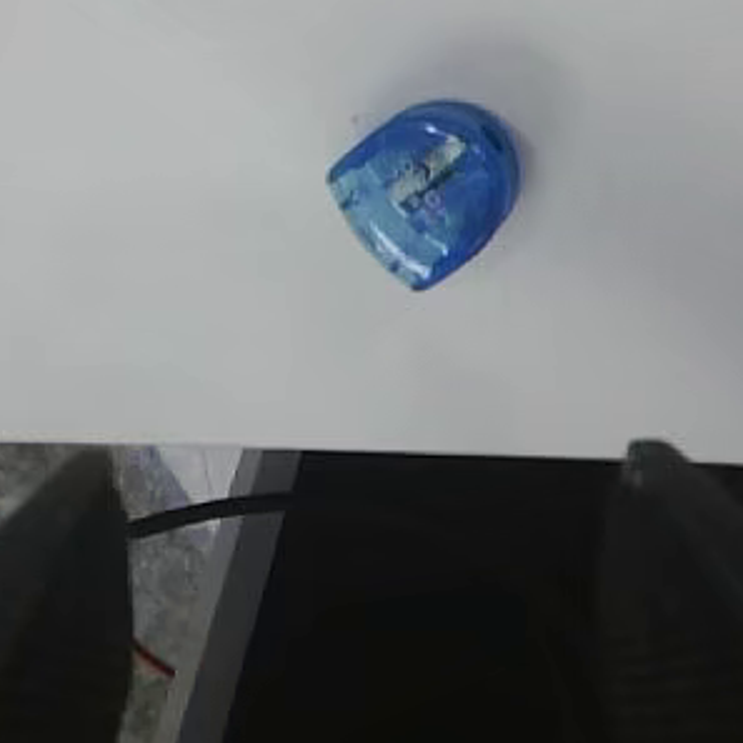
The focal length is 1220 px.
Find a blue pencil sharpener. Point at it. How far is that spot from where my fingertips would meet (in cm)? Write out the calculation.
Where the fingertips would meet: pixel (357, 480), depth ≈ 12.1 cm
Blue pencil sharpener: pixel (429, 183), depth ≈ 27.1 cm
Forward = object depth − fingertip depth = 27.1 − 12.1 = 15.0 cm
Right of the fingertips ≈ 1.4 cm
Down from the fingertips ≈ -3.4 cm
Straight-line distance = √(forward² + right² + down²) = √(15.0² + 1.4² + (-3.4)²) = 15.4 cm
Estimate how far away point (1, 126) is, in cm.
32.1
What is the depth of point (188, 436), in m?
0.330
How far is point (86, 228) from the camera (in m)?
0.322
